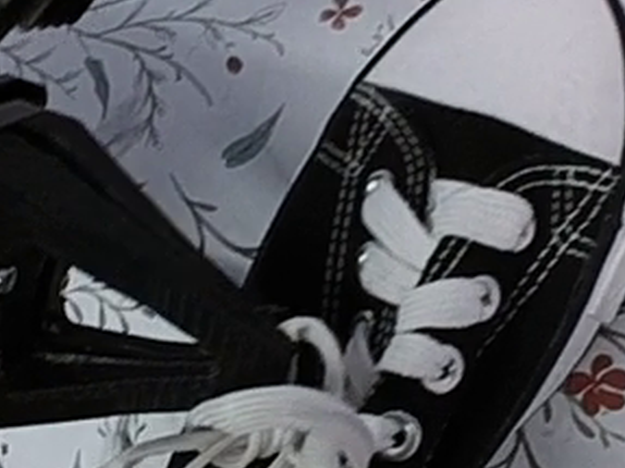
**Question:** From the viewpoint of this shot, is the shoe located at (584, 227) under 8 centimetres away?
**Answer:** nope

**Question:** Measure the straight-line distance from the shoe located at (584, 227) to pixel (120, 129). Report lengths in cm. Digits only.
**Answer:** 18.0

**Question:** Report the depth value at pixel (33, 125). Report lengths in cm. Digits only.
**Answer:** 15.6

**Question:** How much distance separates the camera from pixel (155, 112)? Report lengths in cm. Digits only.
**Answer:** 26.5

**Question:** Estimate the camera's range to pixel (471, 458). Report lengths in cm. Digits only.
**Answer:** 15.2

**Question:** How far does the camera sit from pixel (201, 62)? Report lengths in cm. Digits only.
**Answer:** 26.3

